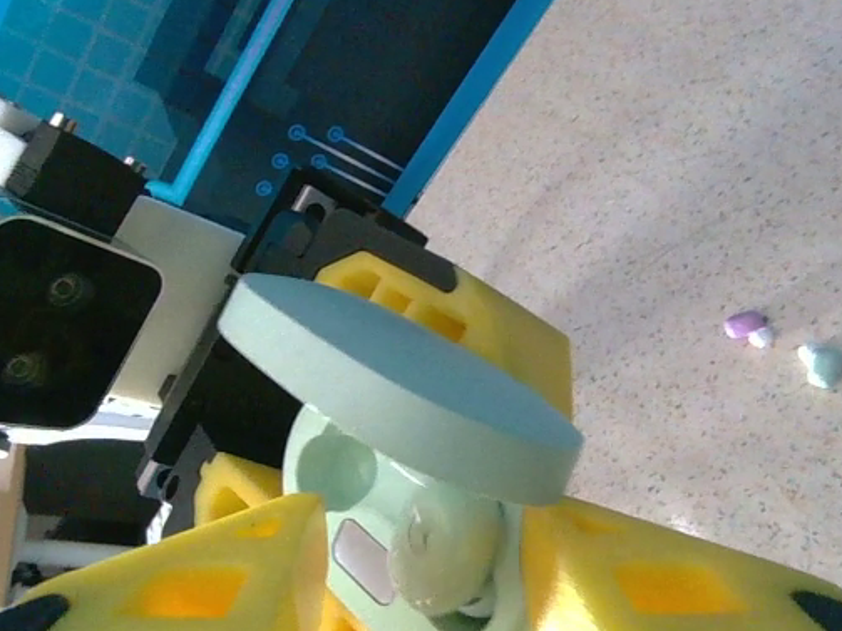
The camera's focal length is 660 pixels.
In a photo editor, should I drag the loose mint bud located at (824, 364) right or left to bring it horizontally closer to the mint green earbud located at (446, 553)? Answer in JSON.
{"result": "left"}
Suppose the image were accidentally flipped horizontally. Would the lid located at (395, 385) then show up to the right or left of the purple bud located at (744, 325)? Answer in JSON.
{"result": "right"}
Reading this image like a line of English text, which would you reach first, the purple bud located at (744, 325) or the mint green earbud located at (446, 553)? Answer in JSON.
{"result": "the mint green earbud"}
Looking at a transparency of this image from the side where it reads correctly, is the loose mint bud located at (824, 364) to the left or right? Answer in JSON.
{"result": "right"}
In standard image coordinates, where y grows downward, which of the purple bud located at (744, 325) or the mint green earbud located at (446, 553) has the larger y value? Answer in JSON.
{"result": "the mint green earbud"}
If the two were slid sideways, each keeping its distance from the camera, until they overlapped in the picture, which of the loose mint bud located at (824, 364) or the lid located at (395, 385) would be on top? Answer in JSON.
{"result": "the lid"}
